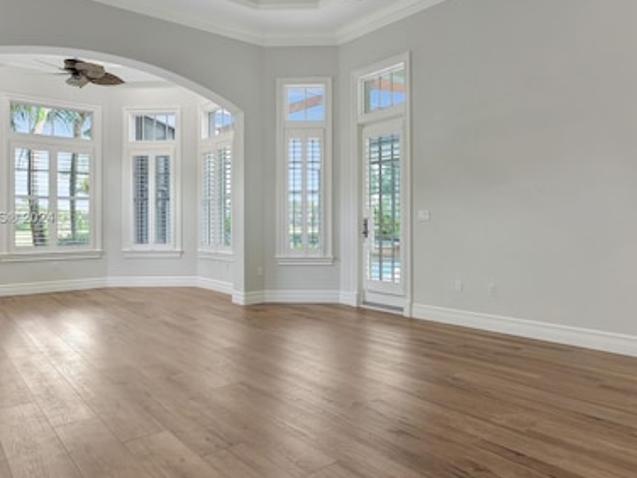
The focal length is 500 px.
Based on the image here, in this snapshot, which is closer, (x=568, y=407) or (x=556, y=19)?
(x=568, y=407)

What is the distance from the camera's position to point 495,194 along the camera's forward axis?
4.67 m

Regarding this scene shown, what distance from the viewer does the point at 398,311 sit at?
231 inches

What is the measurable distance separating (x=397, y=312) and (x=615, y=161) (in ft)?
9.70

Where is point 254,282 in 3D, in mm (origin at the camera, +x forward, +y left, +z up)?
(6771, 799, -558)

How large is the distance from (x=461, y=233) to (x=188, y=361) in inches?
112

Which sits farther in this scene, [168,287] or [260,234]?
[168,287]

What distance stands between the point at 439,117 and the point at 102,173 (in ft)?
19.7

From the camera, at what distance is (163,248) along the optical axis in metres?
8.84

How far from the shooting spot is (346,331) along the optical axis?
496cm

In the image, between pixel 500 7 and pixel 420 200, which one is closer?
pixel 500 7

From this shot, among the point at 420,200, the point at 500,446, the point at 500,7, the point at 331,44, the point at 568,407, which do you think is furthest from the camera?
the point at 331,44

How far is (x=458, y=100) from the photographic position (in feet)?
16.4

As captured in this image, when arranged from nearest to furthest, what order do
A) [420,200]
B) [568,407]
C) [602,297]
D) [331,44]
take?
[568,407] < [602,297] < [420,200] < [331,44]

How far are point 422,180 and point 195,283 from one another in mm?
4796

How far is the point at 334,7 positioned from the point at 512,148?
9.00ft

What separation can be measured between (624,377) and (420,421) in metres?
1.64

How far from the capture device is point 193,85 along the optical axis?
6.28m

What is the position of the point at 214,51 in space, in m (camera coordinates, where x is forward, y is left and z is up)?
(6.37, 1.27, 2.36)

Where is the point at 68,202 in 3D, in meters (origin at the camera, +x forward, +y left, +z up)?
(8.51, 3.93, 0.61)

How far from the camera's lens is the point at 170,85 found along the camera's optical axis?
8.62 meters

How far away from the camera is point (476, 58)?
4.80m

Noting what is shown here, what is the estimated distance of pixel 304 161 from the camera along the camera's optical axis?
6732mm
